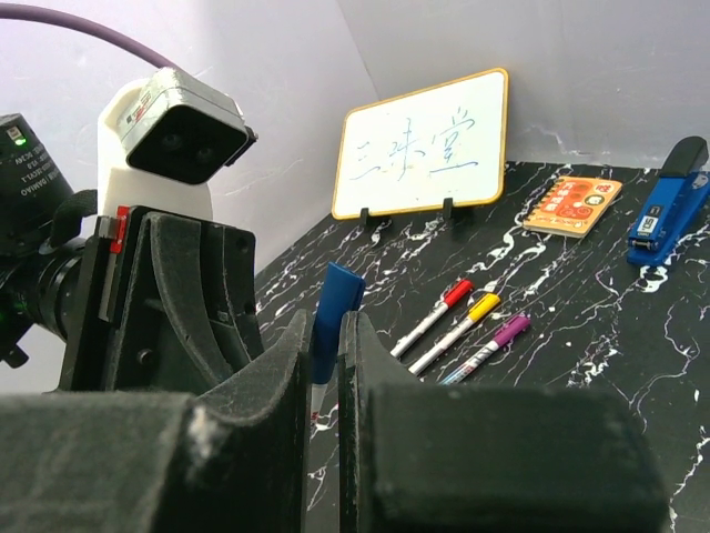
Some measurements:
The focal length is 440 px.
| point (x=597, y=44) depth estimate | 523 millimetres. |
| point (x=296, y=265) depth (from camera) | 752 millimetres. |
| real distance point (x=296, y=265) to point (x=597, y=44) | 528 millimetres. |
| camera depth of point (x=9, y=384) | 654 millimetres. |
